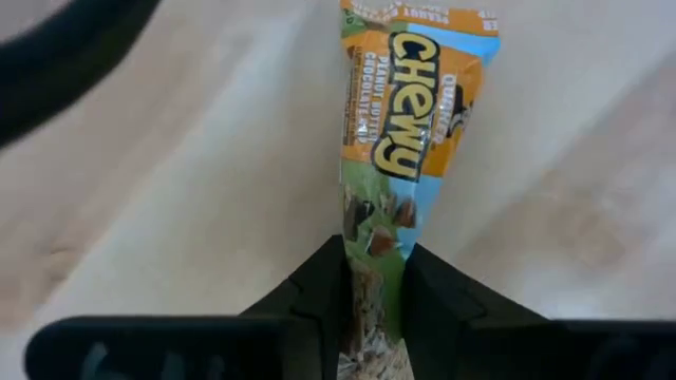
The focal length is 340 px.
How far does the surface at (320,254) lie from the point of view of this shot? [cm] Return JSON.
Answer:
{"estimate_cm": 9.0}
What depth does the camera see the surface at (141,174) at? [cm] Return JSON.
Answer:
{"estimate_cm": 10.1}
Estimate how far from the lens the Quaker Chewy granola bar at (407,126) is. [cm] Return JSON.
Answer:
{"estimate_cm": 7.6}
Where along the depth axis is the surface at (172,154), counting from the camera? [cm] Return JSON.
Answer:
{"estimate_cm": 10.0}
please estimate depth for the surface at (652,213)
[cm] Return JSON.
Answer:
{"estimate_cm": 11.7}
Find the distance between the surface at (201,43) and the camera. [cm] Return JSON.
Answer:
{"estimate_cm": 9.4}
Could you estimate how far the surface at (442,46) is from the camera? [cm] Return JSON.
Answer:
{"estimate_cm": 7.7}
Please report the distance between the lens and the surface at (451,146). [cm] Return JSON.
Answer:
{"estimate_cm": 7.9}
